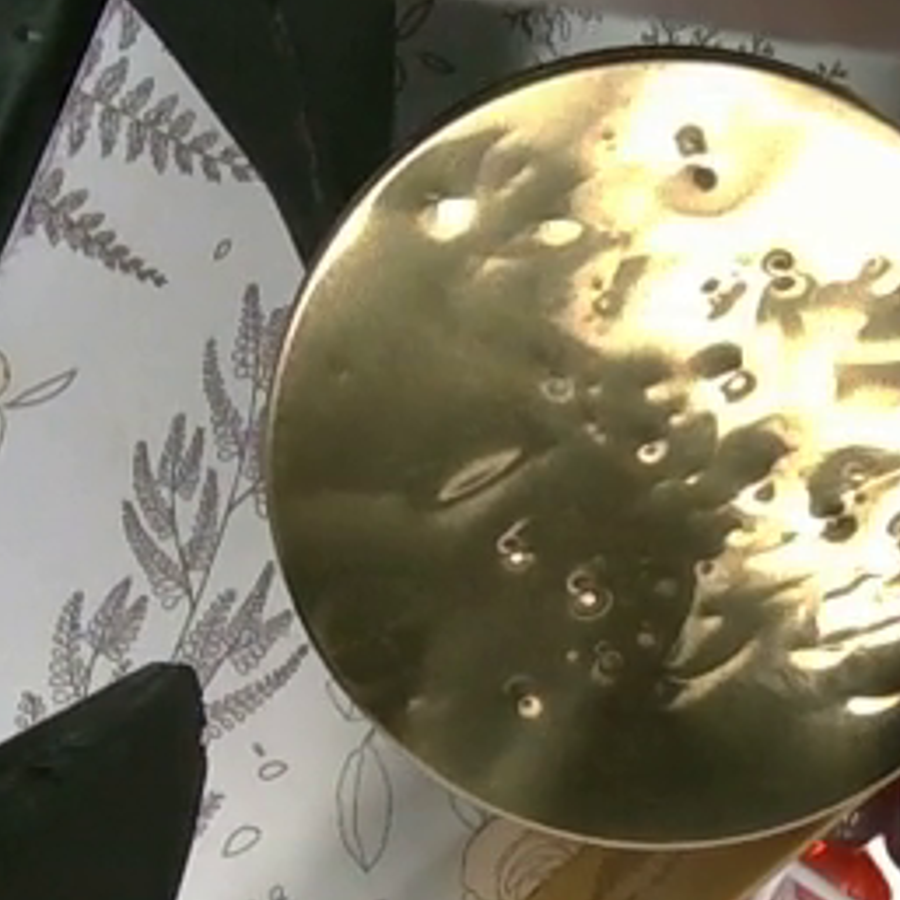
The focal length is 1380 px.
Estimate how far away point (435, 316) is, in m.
0.14
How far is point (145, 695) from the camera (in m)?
0.13
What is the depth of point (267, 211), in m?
0.20
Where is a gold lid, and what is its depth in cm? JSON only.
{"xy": [667, 432], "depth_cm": 13.8}
